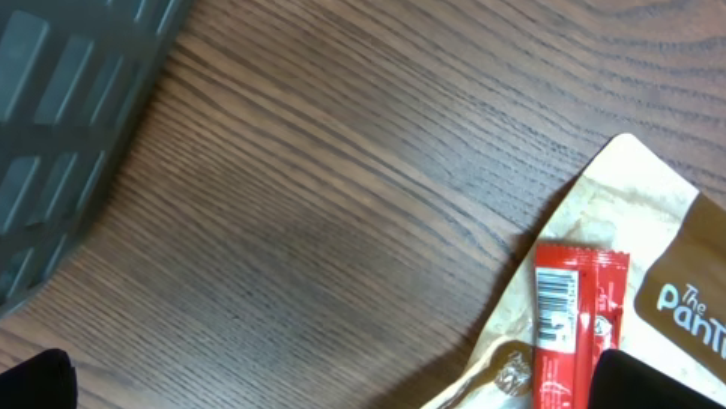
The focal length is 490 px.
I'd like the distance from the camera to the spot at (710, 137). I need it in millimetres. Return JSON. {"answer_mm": 224}
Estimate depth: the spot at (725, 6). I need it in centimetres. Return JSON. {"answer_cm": 21.9}
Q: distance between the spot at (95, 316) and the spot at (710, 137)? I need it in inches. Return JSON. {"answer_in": 11.7}
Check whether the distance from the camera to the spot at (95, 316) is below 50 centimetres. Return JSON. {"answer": true}
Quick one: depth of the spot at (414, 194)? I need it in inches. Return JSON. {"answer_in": 8.9}
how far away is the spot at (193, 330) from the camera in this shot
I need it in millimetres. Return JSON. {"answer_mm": 232}
